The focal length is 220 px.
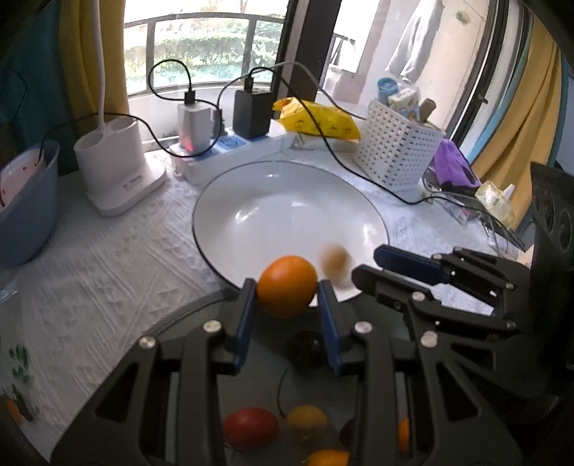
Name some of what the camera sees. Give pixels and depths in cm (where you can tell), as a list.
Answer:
- red fruit (250, 427)
- white plate (273, 215): 21.9 cm
- orange (287, 285): 10.6 cm
- dark tray (266, 387): 11.8 cm

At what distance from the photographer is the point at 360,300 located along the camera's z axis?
17.6 cm

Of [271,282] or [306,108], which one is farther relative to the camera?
[306,108]

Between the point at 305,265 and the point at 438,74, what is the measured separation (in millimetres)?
1510

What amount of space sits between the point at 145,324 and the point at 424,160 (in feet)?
1.292

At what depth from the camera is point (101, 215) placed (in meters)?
0.180

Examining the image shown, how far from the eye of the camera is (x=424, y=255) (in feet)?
0.750

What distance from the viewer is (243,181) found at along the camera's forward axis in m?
0.224

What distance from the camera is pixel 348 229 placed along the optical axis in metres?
0.221

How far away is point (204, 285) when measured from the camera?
6.42 inches

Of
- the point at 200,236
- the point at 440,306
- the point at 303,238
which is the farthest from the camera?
the point at 303,238

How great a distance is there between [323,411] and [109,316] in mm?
174

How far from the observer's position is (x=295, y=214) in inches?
8.89

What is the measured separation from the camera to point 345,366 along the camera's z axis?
0.212 feet

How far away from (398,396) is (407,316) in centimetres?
9.3

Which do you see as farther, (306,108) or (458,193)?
(458,193)

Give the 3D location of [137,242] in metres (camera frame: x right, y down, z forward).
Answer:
(-0.138, 0.010, 0.173)

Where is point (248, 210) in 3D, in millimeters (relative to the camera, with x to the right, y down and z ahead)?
(-37, -21, 217)
